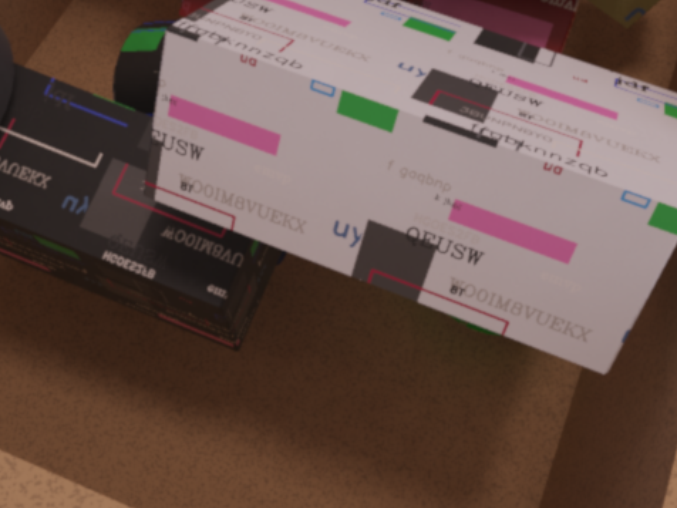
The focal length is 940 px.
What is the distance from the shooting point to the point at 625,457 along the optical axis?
30.8 cm

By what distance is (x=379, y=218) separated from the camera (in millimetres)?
291

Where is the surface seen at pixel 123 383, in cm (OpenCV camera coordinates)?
(-11.2, 6.7, 48.2)

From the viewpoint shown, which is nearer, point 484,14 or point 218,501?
point 218,501

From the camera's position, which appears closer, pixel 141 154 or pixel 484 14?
pixel 141 154

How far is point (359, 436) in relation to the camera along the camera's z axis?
1.551ft

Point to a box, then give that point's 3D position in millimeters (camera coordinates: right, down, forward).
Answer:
(425,157), at (25, -28, 277)

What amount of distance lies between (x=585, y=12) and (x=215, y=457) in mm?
376

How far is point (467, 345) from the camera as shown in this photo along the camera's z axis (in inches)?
19.72

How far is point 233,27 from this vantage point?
0.296 m

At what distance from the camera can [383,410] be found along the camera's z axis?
48.0 centimetres

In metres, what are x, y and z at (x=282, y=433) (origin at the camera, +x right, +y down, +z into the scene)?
(-0.028, 0.090, 0.472)

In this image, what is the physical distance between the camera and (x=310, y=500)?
1.494 feet

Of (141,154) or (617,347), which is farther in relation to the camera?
(141,154)

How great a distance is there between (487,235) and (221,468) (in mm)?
234

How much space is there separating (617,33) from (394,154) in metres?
0.390

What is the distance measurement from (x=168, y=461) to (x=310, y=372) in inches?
3.38

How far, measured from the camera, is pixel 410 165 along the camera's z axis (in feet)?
0.919
